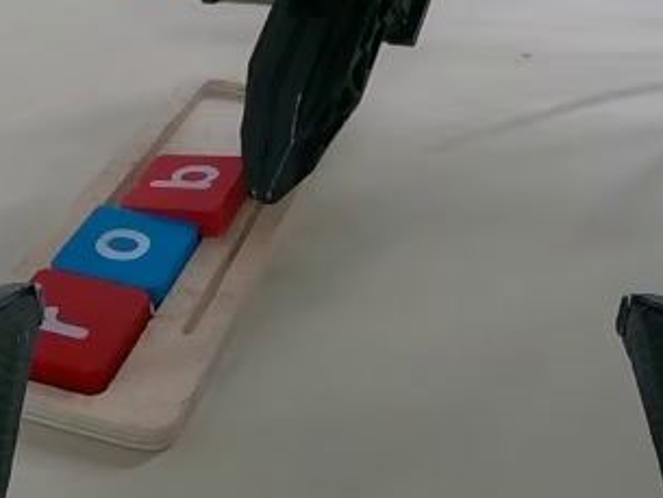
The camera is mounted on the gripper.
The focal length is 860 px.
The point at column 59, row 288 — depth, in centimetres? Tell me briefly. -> The distance from the camera to the point at column 59, row 288 is 21.0 centimetres.
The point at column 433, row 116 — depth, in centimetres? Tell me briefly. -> The distance from the camera to the point at column 433, row 116 is 31.7 centimetres.
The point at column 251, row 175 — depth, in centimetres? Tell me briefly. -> The distance from the camera to the point at column 251, row 175 is 24.2 centimetres.
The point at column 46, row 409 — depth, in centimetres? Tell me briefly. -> The distance from the camera to the point at column 46, row 409 is 18.7 centimetres.
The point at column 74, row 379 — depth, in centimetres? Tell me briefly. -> The distance from the camera to the point at column 74, row 379 is 19.0 centimetres.
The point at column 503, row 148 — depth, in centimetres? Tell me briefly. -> The distance from the camera to the point at column 503, row 148 is 30.4 centimetres.
